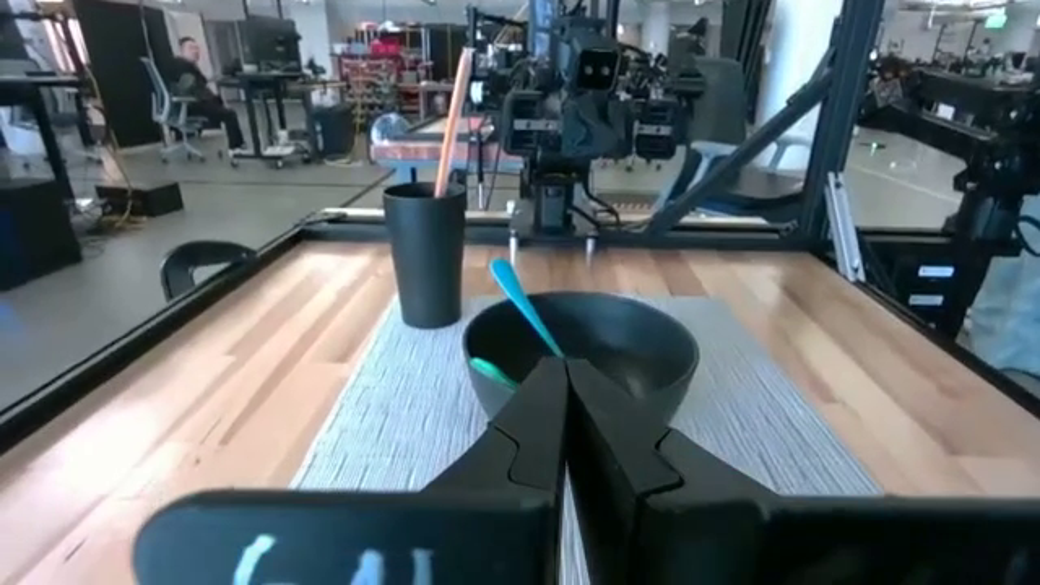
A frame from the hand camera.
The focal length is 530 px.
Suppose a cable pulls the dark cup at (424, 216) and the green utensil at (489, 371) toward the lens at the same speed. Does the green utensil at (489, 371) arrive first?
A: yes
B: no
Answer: A
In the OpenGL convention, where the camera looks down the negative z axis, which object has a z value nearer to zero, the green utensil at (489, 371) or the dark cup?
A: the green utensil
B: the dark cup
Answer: A
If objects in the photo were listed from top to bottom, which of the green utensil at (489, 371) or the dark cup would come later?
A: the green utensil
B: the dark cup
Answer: A
